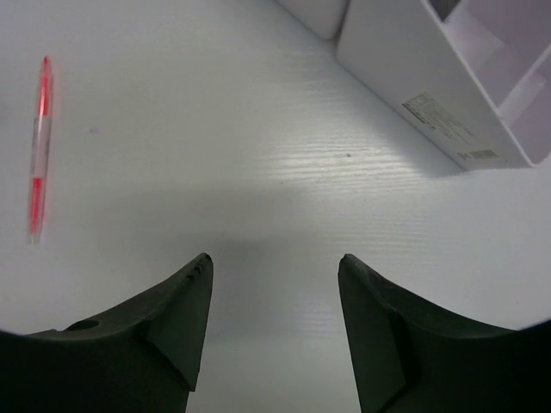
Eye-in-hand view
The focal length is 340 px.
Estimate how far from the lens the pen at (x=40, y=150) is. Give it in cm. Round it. 26 cm.
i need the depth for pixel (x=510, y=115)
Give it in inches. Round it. The camera is 10 in from pixel (x=510, y=115).
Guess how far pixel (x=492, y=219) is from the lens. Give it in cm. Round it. 26 cm or so.
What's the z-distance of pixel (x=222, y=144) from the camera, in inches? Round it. About 10 in from the camera.
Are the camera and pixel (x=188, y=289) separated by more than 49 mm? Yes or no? yes
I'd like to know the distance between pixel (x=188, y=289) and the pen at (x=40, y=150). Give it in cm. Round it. ~24 cm
